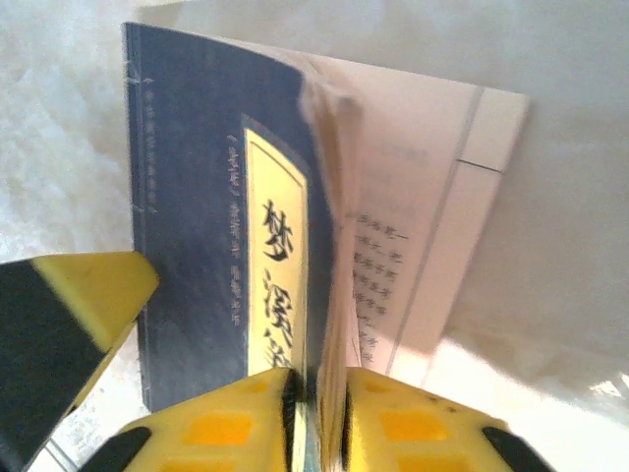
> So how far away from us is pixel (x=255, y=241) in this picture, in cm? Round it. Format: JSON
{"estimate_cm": 11}
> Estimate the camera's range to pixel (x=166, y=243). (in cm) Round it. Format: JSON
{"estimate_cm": 15}
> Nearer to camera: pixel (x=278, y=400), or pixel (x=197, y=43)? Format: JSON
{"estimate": "pixel (x=278, y=400)"}
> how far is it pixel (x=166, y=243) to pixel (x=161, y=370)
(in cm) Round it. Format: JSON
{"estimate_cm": 7}
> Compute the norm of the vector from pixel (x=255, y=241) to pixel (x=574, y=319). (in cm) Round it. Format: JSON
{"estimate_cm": 8}
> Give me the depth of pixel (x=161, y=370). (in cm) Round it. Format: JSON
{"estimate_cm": 18}
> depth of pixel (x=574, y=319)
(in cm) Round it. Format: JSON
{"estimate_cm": 8}
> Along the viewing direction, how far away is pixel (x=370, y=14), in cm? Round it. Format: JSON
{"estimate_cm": 9}
